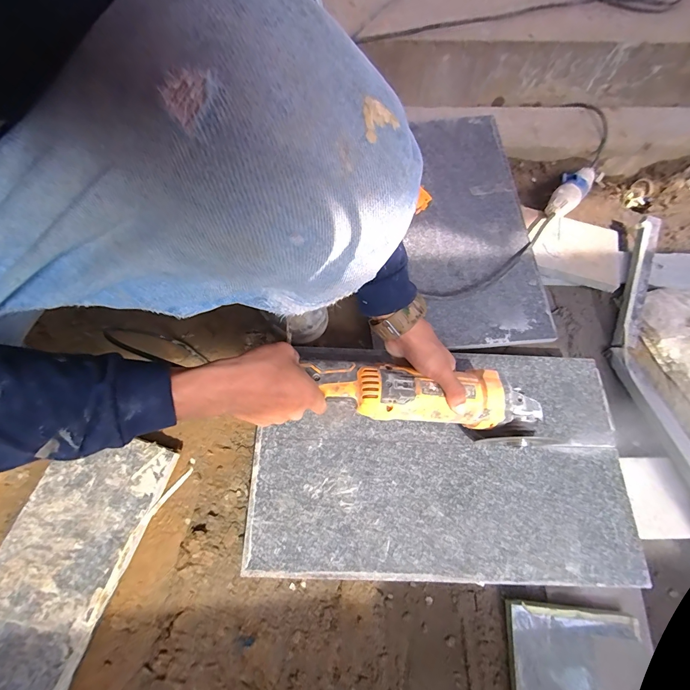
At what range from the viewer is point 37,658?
0.38 metres

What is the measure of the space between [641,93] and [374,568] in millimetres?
1494

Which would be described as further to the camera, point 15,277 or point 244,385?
point 244,385

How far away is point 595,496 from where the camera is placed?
0.44 metres

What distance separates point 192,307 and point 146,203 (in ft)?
0.32

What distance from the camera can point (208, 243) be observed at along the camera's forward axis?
0.391ft

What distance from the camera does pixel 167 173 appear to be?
0.11m

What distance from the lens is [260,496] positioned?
42.9 cm

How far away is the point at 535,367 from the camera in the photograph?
1.647 feet

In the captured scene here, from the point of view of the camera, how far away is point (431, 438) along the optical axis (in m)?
0.46

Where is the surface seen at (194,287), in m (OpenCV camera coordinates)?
(-0.069, -0.026, 0.153)

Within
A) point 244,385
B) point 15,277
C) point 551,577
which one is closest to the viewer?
point 15,277

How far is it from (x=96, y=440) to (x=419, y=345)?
1.037ft

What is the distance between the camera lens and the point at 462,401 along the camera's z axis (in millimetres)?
385

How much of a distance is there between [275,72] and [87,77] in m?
0.08

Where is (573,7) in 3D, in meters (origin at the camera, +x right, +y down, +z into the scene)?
(0.625, -0.923, 0.917)

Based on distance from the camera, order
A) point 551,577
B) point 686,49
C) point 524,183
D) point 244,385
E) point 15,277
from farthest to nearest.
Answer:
point 686,49, point 524,183, point 551,577, point 244,385, point 15,277

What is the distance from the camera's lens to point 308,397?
356mm

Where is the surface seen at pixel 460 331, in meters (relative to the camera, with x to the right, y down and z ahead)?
(0.185, -0.022, 0.537)

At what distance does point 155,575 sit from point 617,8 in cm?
164.8

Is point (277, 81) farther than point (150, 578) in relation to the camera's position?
No

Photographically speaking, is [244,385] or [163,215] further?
[244,385]

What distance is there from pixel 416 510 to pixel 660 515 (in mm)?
333
